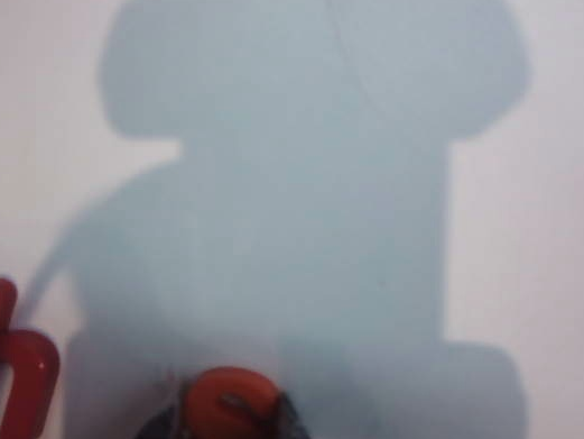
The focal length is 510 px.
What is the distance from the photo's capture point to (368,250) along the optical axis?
0.306ft

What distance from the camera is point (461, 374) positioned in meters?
0.095

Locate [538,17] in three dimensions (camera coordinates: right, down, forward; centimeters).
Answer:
(4.2, -3.4, 8.8)

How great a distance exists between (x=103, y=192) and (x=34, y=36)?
0.103 ft

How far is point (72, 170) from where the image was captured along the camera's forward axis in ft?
0.311

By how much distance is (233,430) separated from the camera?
94 mm

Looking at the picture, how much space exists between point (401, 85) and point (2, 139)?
0.245 feet

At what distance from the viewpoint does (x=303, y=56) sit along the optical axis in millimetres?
91

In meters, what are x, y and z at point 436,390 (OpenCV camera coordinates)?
(0.026, 0.031, 0.095)

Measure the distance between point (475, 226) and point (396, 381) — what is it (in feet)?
0.104

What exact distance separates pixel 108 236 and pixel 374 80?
0.057 meters

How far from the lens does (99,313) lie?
9.7 centimetres

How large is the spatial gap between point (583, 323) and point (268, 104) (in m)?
0.068

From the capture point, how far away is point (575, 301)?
3.63 inches

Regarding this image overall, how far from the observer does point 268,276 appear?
95mm

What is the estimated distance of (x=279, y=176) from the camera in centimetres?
9.3

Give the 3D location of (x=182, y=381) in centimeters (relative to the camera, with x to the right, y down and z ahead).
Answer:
(-2.1, 3.1, 9.8)

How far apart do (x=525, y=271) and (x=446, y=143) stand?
0.087 feet
